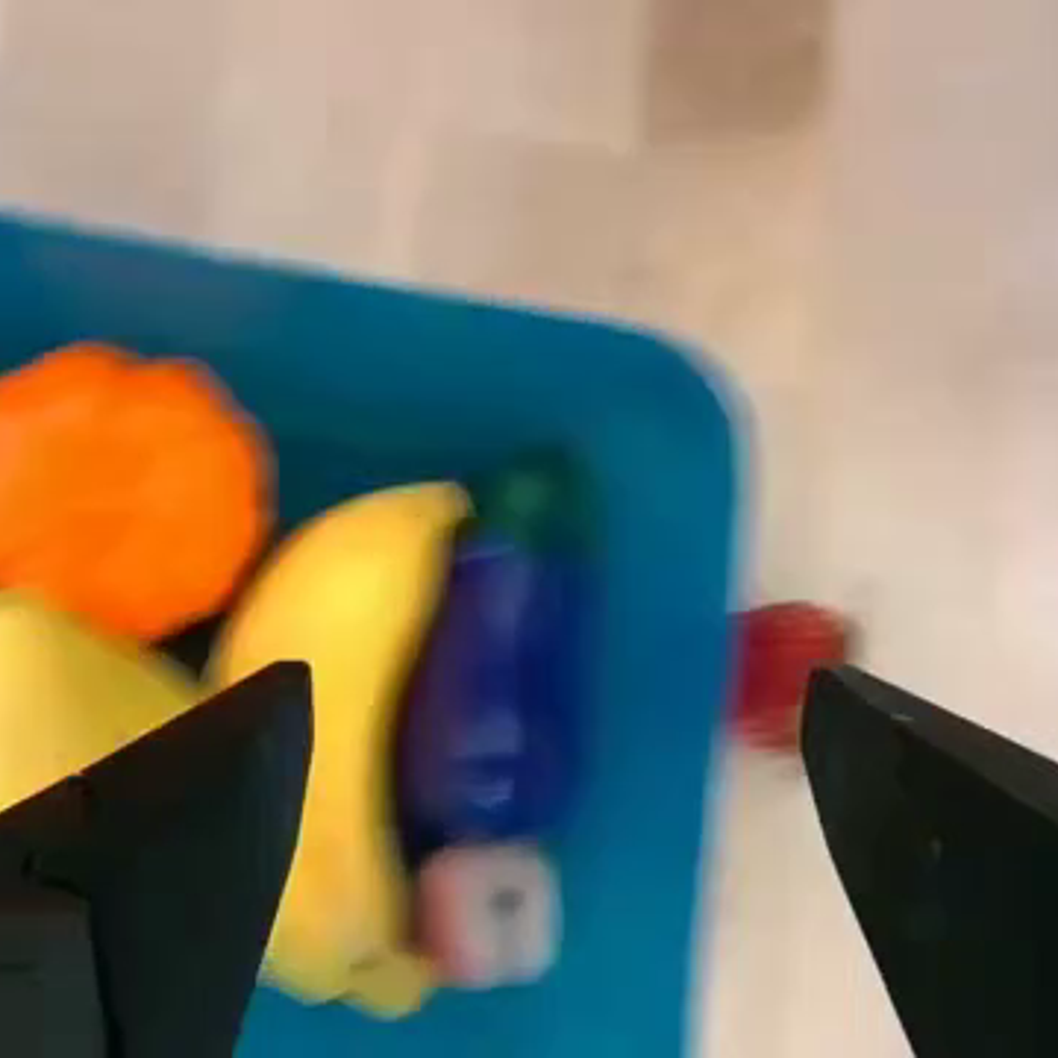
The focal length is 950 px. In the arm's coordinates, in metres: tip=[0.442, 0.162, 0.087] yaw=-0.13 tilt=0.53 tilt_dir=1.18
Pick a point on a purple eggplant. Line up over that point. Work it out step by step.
Purple eggplant: at (483, 692)
Where the gripper would land: (486, 701)
Offset right in the image: about -0.001 m
Offset up in the image: about 0.002 m
Image right, in the arm's axes = (cos(yaw), sin(yaw)) = (cos(-0.13), sin(-0.13)) = (0.992, -0.130)
Image up, in the arm's axes = (-sin(yaw), cos(yaw)) = (0.130, 0.992)
Move = offset right * image right + offset up * image up = -0.001 * (0.992, -0.130) + 0.002 * (0.130, 0.992) = (-0.001, 0.002) m
New position = tip + move = (0.442, 0.162) + (-0.001, 0.002) = (0.441, 0.164) m
Length of the move = sqrt((-0.001)^2 + 0.002^2) = 0.002 m
Lined up before moving (within 0.02 m)? 0.002 < 0.02, so yes
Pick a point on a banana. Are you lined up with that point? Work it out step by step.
Banana: at (336, 677)
Where the gripper would land: (486, 701)
Offset right in the image: about -0.027 m
Offset up in the image: about 0.005 m
Image right, in the arm's axes = (cos(yaw), sin(yaw)) = (cos(-0.13), sin(-0.13)) = (0.992, -0.130)
Image up, in the arm's axes = (-sin(yaw), cos(yaw)) = (0.130, 0.992)
Move = offset right * image right + offset up * image up = -0.027 * (0.992, -0.130) + 0.005 * (0.130, 0.992) = (-0.026, 0.008) m
New position = tip + move = (0.442, 0.162) + (-0.026, 0.008) = (0.416, 0.170) m
Length of the move = sqrt((-0.026)^2 + 0.008^2) = 0.027 m
Lined up (within 0.02 m)? 0.027 >= 0.02, so no
